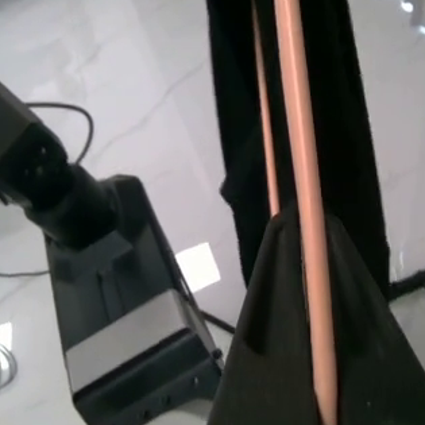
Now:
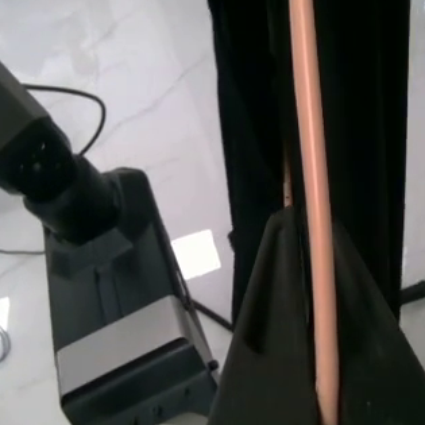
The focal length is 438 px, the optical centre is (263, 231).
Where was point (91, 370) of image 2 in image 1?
[99, 366]
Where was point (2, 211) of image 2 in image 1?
[0, 235]
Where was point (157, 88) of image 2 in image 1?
[145, 104]
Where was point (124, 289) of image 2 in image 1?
[127, 288]
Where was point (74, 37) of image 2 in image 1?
[60, 61]
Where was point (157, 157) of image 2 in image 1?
[149, 170]
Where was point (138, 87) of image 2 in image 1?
[126, 104]
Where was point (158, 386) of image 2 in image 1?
[165, 377]
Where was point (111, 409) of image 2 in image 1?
[121, 402]
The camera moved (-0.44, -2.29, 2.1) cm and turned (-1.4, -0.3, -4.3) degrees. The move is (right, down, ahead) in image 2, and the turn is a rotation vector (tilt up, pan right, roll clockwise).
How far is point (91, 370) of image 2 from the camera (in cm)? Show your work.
Same point in image 1: (99, 366)
Lens distortion: small
Without the rotation = (99, 366) rotated by (1.4, 0.3, 4.3) degrees = (94, 342)
Disparity in y = 342 - 370 = -28 px
Pixels from centre = 342 - 231 = 111 px
Depth = (focal length · move down - pixels from centre · move ahead) / disparity = (438 · (-2.29) - 111 · 2.1) / (-28) = (-1003.02 - 233.1) / (-28) = -1236.12 / (-28) = 44.1 cm
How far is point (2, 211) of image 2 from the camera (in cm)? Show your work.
Same point in image 1: (0, 235)
Lens distortion: small
Without the rotation = (0, 235) rotated by (1.4, 0.3, 4.3) degrees = (4, 205)
Disparity in y = 205 - 211 = -6 px, too small to triangulate
Estimated depth ≈ 159.6 cm
